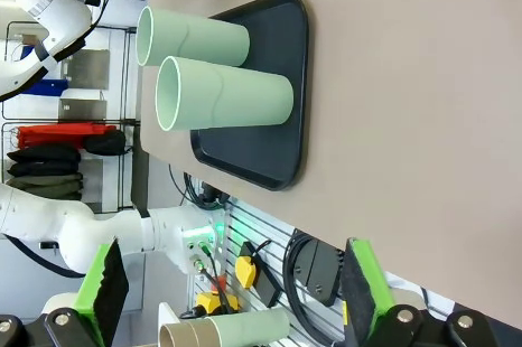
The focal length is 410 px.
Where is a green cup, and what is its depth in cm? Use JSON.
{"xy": [201, 94], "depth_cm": 44.1}
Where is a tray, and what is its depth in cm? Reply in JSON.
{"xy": [260, 155], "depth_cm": 58.3}
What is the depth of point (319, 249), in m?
0.66
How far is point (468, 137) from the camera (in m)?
0.29
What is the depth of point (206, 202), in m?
1.00
